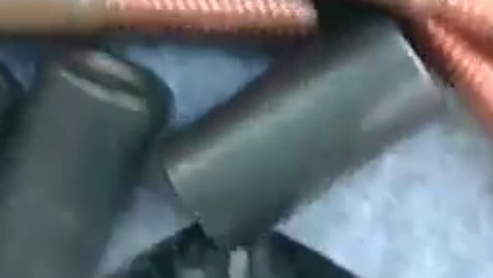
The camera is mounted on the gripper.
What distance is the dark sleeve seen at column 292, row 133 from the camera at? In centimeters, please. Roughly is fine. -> Its depth is about 11 cm.
